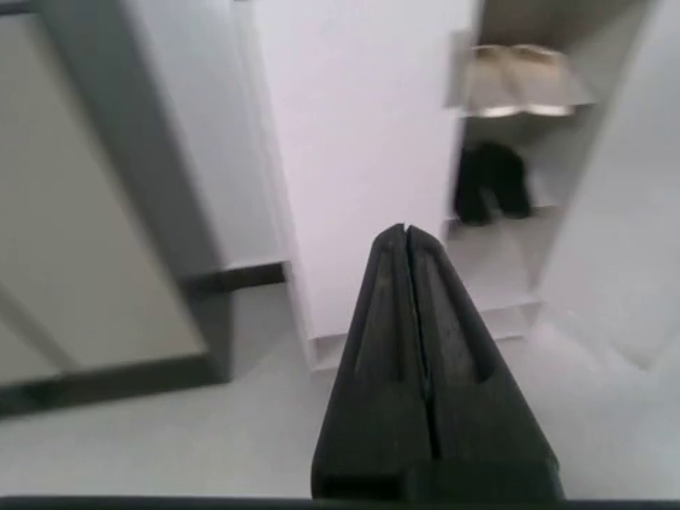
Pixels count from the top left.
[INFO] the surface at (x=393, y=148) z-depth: 64.3 centimetres.
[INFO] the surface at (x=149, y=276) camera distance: 76.4 centimetres.
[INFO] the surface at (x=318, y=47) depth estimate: 52.3 centimetres.
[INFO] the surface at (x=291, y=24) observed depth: 50.1 centimetres.
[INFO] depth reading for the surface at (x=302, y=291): 83.3 centimetres.
